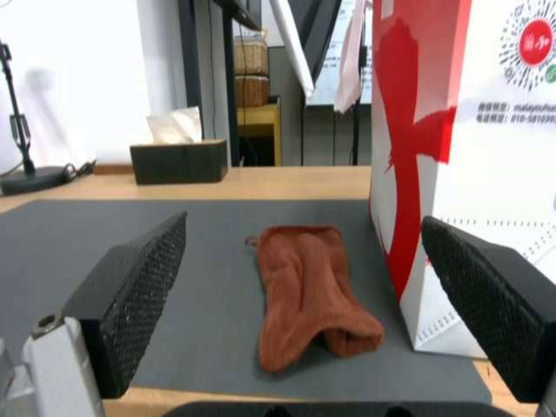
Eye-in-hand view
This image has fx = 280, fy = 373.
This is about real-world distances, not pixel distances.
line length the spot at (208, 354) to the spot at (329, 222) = 12in
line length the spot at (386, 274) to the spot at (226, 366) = 8in
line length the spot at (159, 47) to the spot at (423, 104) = 36in
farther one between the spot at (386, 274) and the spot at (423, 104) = the spot at (386, 274)
